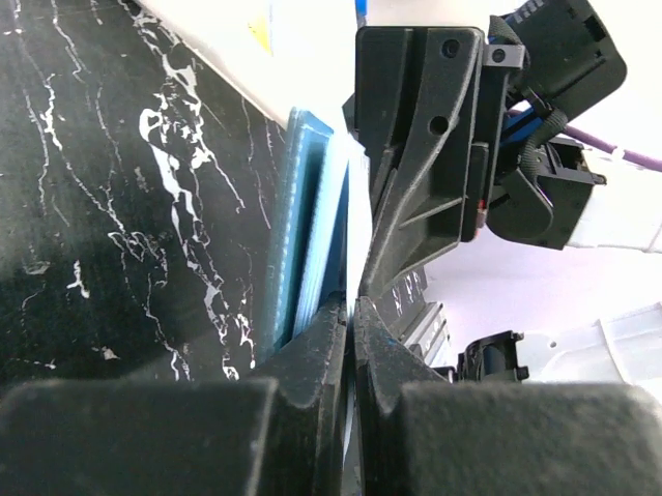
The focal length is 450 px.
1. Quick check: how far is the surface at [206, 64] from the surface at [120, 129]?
roughly 10 cm
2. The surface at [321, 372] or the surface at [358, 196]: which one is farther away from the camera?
Looks like the surface at [358, 196].
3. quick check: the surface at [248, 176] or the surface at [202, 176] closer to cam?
The closer one is the surface at [202, 176].
